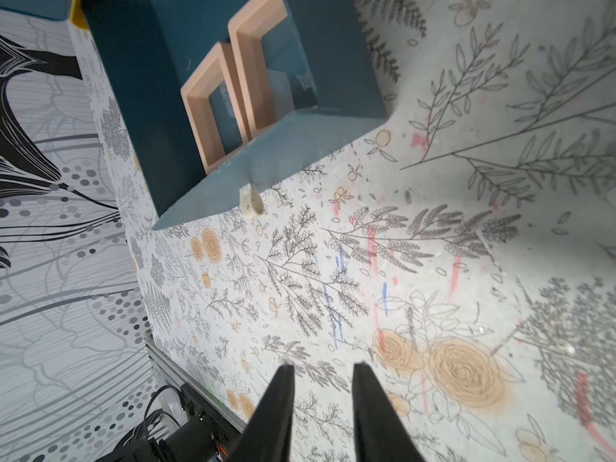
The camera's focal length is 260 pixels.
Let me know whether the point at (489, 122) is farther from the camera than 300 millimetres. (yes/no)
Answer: No.
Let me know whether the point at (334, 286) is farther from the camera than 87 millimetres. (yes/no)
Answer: Yes.
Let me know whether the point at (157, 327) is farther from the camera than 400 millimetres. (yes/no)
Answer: Yes.
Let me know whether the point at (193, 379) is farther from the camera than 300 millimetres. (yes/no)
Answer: Yes.
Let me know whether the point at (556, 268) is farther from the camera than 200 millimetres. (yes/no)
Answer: No.
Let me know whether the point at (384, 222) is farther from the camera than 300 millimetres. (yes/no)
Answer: No.
